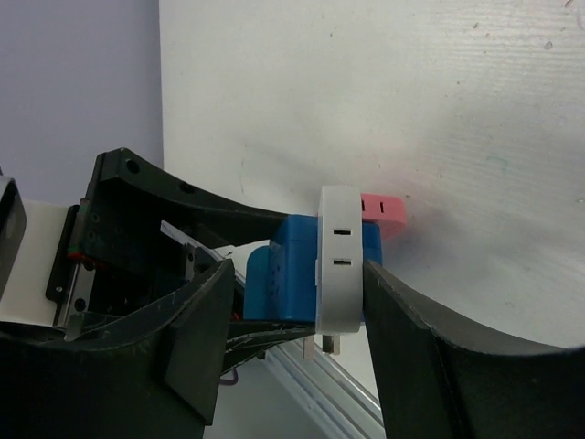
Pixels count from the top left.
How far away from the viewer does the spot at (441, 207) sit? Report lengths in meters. Close to 0.241 meters.
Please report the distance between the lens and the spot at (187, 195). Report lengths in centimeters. About 20.9 centimeters from the camera.
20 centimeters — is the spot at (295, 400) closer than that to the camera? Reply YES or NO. NO
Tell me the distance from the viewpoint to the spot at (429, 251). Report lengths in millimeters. I'd estimate 254 millimeters.
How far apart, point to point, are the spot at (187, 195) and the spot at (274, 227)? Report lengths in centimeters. That's roughly 5.7 centimeters.
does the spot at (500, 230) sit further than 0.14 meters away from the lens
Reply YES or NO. YES
